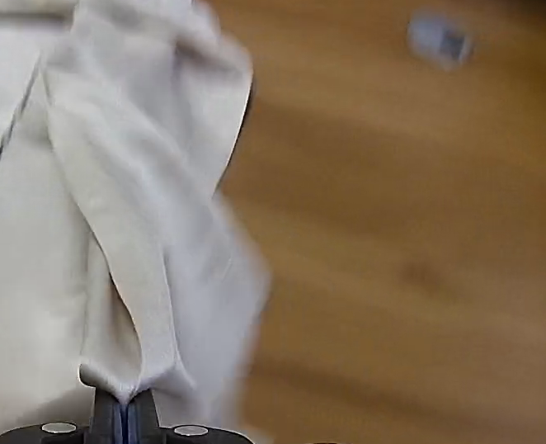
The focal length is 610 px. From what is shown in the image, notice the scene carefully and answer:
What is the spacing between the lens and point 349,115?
1.436 ft

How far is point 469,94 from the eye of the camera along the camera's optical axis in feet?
1.564

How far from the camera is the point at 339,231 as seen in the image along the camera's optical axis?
14.92 inches

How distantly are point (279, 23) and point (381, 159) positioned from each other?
6.00 inches

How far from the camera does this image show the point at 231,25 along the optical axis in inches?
18.80

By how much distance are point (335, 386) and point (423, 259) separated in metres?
0.104

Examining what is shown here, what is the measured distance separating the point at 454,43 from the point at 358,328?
29.5 centimetres

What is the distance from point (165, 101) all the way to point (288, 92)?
3.68 inches

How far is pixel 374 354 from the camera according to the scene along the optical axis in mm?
337

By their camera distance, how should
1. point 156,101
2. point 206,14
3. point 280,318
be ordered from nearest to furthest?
1. point 280,318
2. point 156,101
3. point 206,14

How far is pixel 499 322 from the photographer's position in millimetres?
361

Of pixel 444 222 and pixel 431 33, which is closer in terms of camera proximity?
pixel 444 222

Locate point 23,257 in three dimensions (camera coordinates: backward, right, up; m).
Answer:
(-0.333, -0.142, -0.020)

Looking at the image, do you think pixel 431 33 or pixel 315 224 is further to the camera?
pixel 431 33

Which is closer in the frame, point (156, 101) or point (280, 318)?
point (280, 318)

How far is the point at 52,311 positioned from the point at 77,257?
0.036 metres

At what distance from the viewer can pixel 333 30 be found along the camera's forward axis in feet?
1.614

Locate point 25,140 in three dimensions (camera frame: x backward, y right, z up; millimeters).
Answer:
(-381, -161, 55)

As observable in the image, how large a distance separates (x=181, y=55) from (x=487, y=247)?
9.90 inches

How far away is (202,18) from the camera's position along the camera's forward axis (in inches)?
17.94

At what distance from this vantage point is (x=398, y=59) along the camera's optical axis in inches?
19.08

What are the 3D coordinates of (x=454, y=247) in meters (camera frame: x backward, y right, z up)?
(-0.388, 0.118, -0.015)

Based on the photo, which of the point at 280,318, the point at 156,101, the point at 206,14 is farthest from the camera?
the point at 206,14
